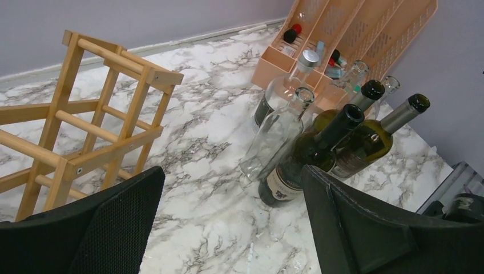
After turning this image a quarter turn counterclockwise, is the wine bottle at (372, 91) below or above the small bottle at (281, 128)?
above

Drag the wine bottle at (372, 91) horizontally toward the nearest side edge of the frame. Which of its sides is at the front, left or right?
right

Sweeping your gaze down the frame from its upper edge, which would you notice first, the small bottle at (281, 128) or the silver cap at (308, 60)?
the silver cap

If you push the small bottle at (281, 128) sideways from its right side, as seen from the camera, does it move away from the gripper or toward the gripper?
toward the gripper

If your eyes travel down the frame, which of the small bottle at (281, 128) or the silver cap at (308, 60) is the final one they meet?
the small bottle

